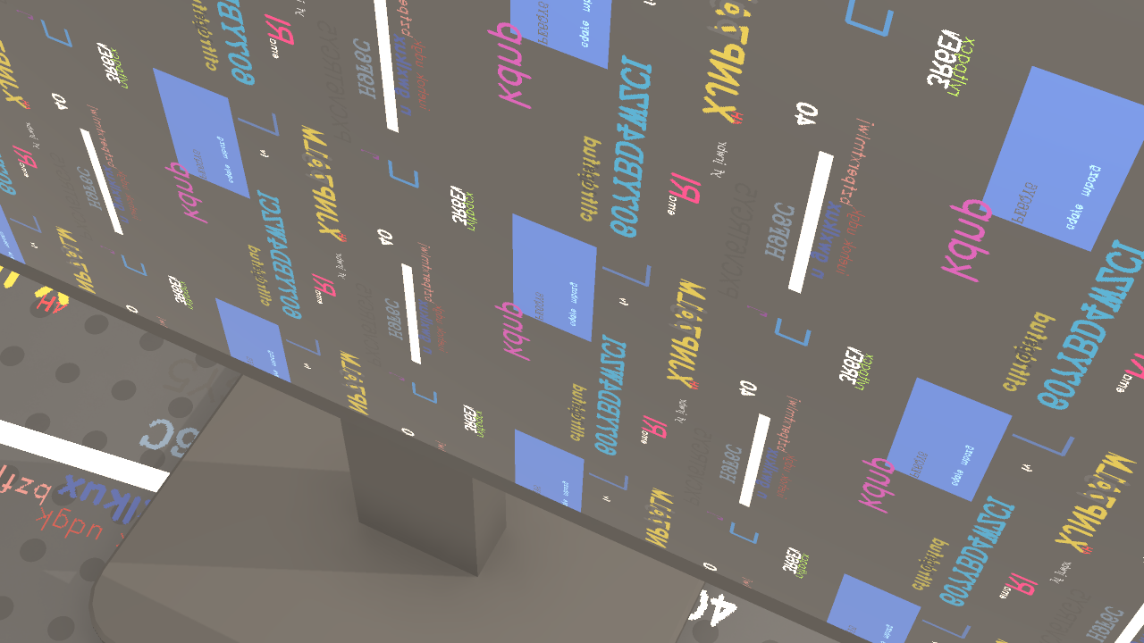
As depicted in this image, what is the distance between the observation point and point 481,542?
651mm

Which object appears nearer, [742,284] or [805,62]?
[805,62]

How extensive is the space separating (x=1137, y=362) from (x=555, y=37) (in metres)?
0.15

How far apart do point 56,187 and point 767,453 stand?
0.828ft

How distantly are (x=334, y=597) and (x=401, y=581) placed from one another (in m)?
0.03

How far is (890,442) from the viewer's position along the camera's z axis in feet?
1.45

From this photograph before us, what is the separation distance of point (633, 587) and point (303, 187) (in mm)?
261

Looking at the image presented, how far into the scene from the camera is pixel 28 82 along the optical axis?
504 millimetres

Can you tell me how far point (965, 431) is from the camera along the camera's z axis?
0.42 m

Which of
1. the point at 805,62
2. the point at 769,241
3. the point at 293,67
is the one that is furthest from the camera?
the point at 293,67

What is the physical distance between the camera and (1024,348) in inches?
15.19

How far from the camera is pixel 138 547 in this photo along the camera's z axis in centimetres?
67.3

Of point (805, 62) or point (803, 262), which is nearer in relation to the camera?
point (805, 62)

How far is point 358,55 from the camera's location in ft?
1.37

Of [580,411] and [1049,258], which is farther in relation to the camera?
[580,411]

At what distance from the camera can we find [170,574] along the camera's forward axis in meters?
0.67

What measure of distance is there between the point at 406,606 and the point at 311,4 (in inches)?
12.46

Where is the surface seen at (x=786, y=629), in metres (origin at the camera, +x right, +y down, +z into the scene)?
(0.086, 0.124, 0.670)

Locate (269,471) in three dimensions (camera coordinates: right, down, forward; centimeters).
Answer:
(-12.6, 6.3, 69.4)

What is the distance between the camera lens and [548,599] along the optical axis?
2.179 feet

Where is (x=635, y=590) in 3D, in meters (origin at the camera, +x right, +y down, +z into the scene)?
(0.025, 0.108, 0.667)

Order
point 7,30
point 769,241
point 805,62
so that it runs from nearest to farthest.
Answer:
point 805,62, point 769,241, point 7,30

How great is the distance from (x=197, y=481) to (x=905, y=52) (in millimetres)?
439
